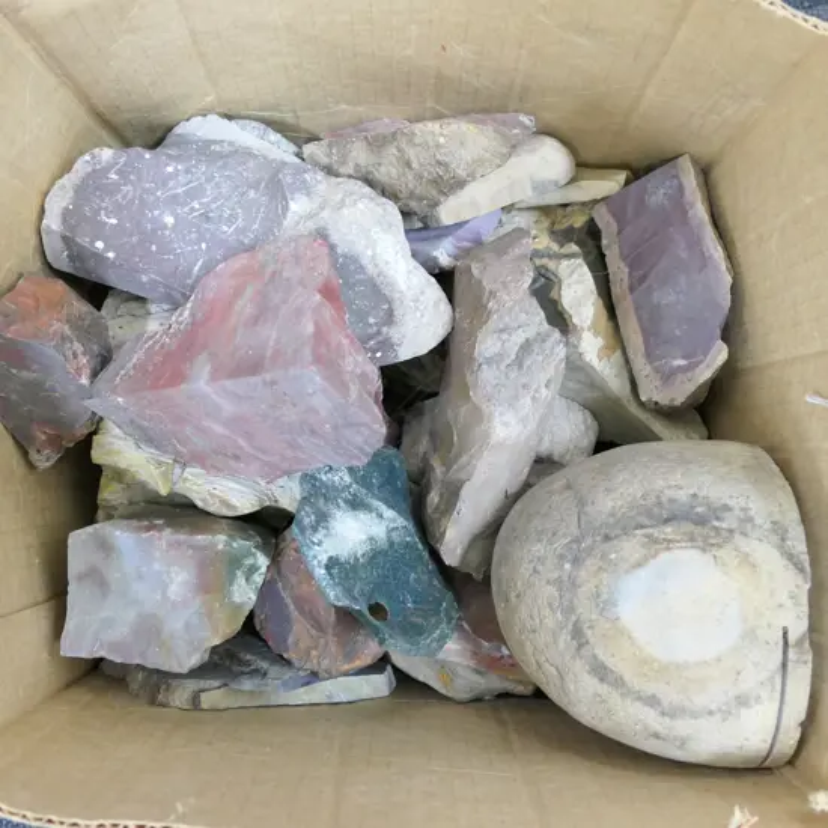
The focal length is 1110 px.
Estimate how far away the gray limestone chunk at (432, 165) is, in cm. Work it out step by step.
Edges: (302, 147), (534, 133)
Real size ~ 10.7 cm
Size in the image = sqrt((534 - 302)**2 + (147 - 133)**2) = 232 px
Distance from the camera = focal length * real size / size in the image = 1110 * 10.7 / 232 = 51.2 cm
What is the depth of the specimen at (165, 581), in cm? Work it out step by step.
Edges: (66, 563), (269, 563)
Real size ~ 8.6 cm
Size in the image = 269 - 66 = 203 px
Distance from the camera = focal length * real size / size in the image = 1110 * 8.6 / 203 = 47.0 cm
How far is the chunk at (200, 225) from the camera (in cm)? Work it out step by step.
Edges: (48, 194), (450, 304)
Real size ~ 16.9 cm
Size in the image = sqrt((450 - 48)**2 + (304 - 194)**2) = 417 px
Distance from the camera = focal length * real size / size in the image = 1110 * 16.9 / 417 = 45.0 cm
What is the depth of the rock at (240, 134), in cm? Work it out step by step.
Edges: (171, 129), (299, 150)
Real size ~ 5.9 cm
Size in the image = sqrt((299 - 171)**2 + (150 - 129)**2) = 130 px
Distance from the camera = focal length * real size / size in the image = 1110 * 5.9 / 130 = 50.4 cm
